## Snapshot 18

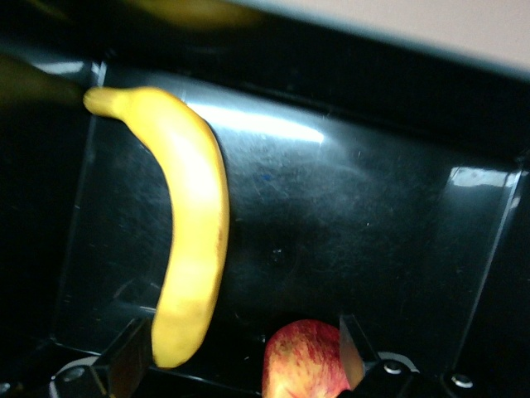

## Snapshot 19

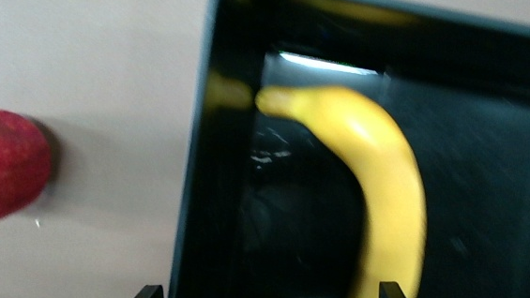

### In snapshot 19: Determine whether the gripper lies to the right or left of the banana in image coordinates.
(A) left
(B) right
(A)

